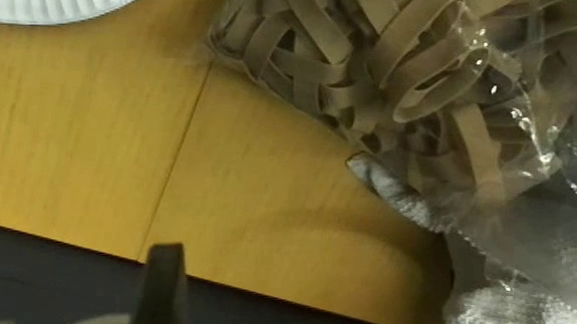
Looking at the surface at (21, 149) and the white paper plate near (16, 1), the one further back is the surface at (21, 149).
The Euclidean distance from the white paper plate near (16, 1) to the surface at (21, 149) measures 4.4 inches.
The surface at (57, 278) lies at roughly 21.3 inches from the camera.
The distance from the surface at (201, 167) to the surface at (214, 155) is 0.5 inches.
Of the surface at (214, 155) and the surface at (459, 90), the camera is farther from the surface at (214, 155).
